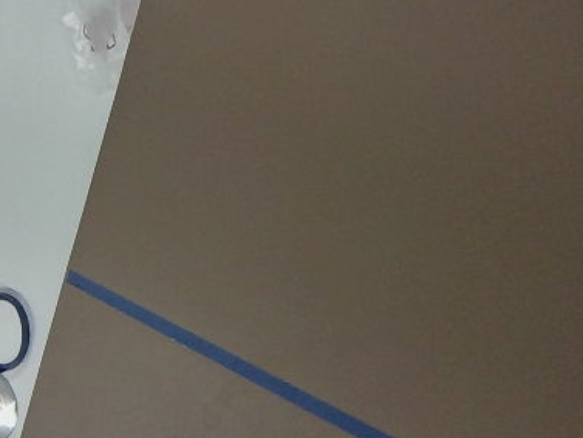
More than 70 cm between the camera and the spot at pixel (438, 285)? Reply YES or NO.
NO.
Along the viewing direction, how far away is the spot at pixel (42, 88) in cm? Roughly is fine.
Roughly 65 cm.
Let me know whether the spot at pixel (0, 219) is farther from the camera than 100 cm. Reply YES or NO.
NO.
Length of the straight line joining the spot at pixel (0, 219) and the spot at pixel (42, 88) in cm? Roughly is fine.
Roughly 13 cm.
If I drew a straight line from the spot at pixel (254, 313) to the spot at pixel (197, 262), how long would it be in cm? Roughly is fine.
Roughly 5 cm.
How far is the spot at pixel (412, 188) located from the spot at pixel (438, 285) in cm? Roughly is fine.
Roughly 5 cm.
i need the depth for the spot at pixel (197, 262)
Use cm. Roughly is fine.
Roughly 43 cm.
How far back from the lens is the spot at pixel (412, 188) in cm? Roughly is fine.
Roughly 37 cm.
